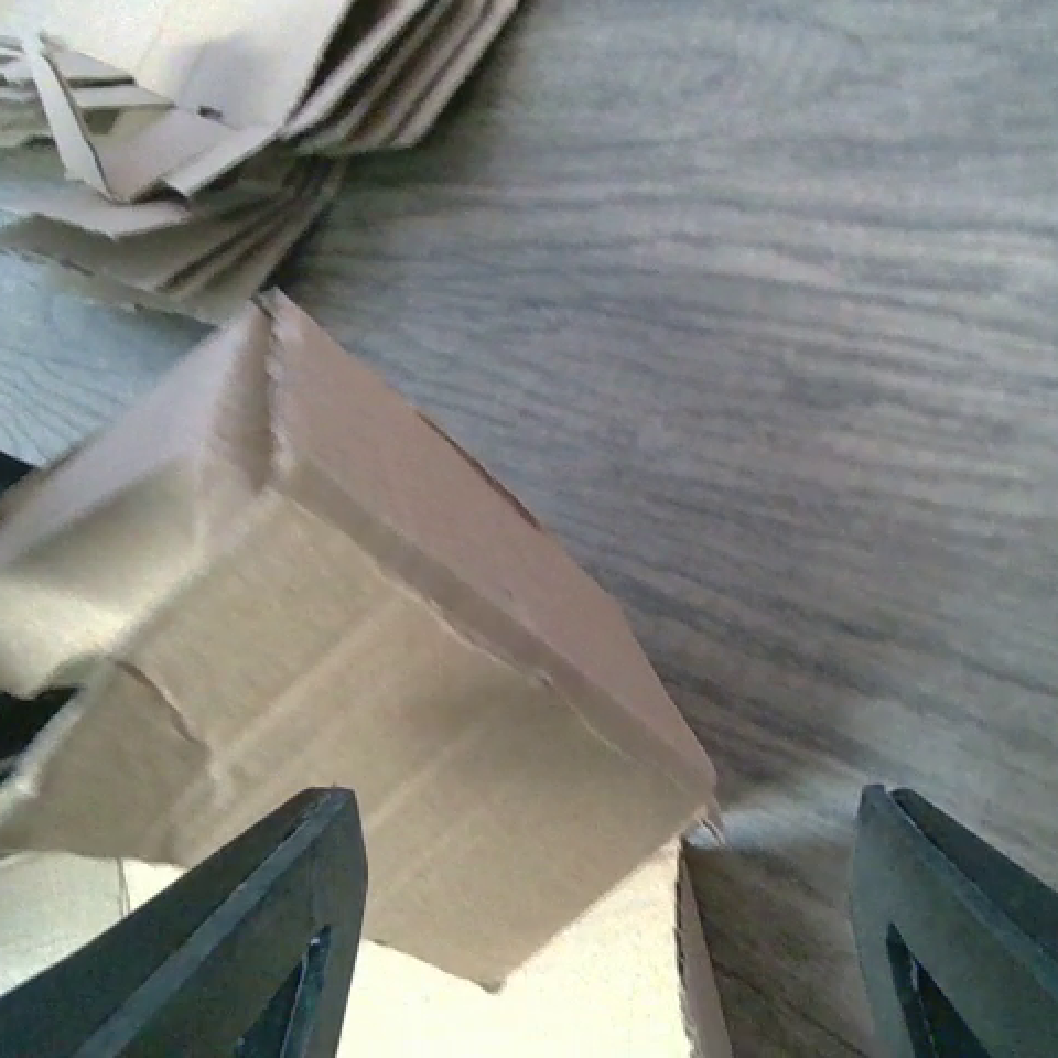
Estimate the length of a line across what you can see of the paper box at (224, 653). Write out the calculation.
Physical size ≈ 11.2 cm
Opposite edges: (63, 459), (496, 982)
Apparent size = sqrt((496 - 63)^2 + (982 - 459)^2) = 679 px
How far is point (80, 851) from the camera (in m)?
0.102
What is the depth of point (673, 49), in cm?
23.7
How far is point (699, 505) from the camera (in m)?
0.193
